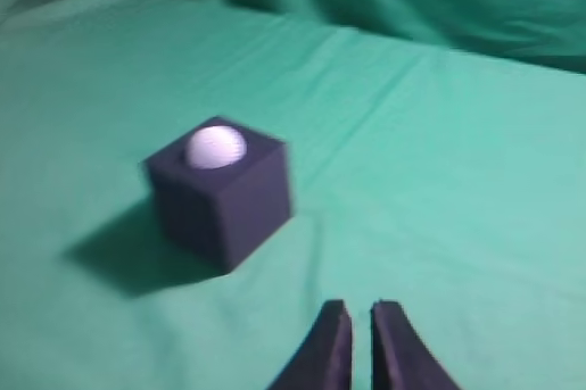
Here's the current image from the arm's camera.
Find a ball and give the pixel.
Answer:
[215, 146]
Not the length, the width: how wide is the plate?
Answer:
I can't tell, because I don't see any plate.
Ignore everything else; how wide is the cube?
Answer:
120 mm wide.
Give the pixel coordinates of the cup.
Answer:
I don't see any cup in this image.
